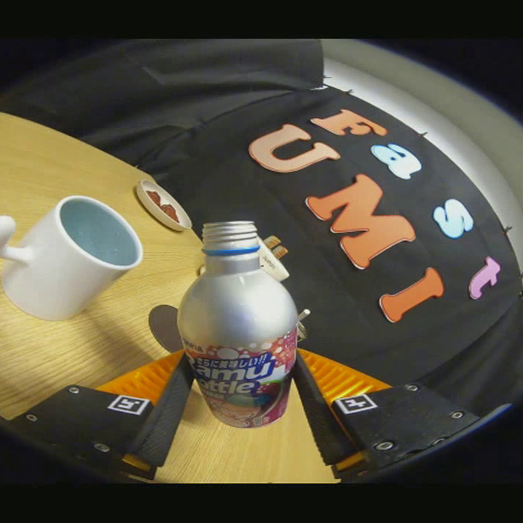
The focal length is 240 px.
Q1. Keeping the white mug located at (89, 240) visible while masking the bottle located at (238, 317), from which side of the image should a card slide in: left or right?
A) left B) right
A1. B)

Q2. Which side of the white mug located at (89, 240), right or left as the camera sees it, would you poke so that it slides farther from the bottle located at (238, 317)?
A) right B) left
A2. A)

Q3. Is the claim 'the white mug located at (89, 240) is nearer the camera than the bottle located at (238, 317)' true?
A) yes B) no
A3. B)

